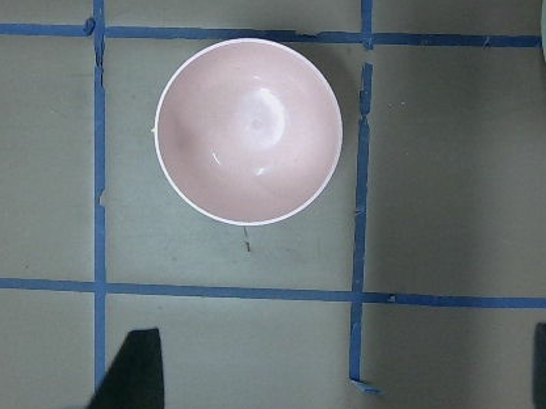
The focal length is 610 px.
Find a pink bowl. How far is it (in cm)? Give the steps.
Pixel: (247, 116)
Edges: (155, 131), (341, 131)
Size in pixels = 341 − 155 = 186 px
True size ≈ 14.8 cm
Depth = focal length × true size ÷ size in pixels = 610 × 14.8 ÷ 186 = 48.5 cm
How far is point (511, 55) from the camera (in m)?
0.534
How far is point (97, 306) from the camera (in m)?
0.572
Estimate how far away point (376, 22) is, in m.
0.535
